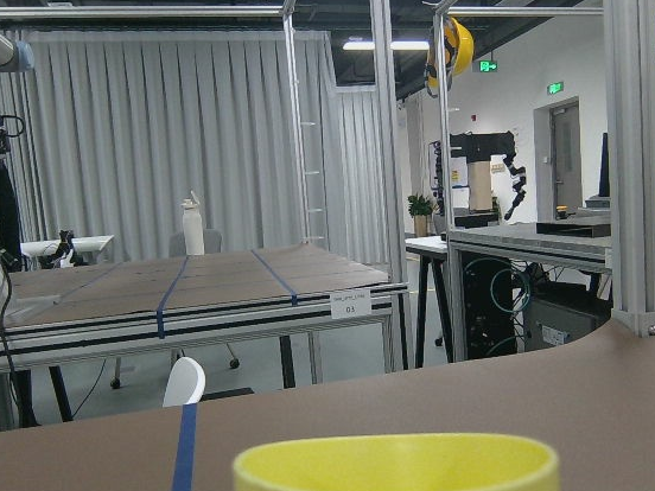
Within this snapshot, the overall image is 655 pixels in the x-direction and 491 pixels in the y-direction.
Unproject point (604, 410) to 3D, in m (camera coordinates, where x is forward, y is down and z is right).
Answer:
(0.341, 0.105, 0.175)

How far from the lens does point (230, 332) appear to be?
3.307 feet

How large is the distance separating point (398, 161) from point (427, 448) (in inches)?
36.32

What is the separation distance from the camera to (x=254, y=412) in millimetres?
392

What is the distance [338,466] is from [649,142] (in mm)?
395

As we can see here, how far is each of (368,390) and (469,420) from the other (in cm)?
8.8

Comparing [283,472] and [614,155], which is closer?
[283,472]

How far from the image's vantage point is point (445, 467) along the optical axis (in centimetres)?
19.5

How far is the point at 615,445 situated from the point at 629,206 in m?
0.234

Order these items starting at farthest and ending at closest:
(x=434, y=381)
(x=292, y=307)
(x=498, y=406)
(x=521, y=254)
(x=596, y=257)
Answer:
(x=521, y=254) → (x=596, y=257) → (x=292, y=307) → (x=434, y=381) → (x=498, y=406)

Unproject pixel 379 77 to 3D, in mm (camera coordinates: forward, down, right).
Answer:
(1071, -326, 100)

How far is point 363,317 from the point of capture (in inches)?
41.91

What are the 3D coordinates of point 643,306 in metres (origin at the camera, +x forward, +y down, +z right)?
(0.464, 0.053, 0.273)

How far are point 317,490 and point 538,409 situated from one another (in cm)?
21.6

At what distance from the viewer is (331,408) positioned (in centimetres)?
38.5

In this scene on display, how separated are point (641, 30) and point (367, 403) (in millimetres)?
359

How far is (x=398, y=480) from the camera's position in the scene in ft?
0.643

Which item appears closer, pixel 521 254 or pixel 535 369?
pixel 535 369

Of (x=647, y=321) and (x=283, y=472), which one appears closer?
(x=283, y=472)

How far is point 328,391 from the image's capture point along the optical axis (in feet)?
1.363

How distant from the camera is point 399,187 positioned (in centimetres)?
108.2

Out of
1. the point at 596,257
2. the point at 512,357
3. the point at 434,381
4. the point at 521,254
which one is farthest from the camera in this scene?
the point at 521,254

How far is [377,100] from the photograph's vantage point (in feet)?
3.540
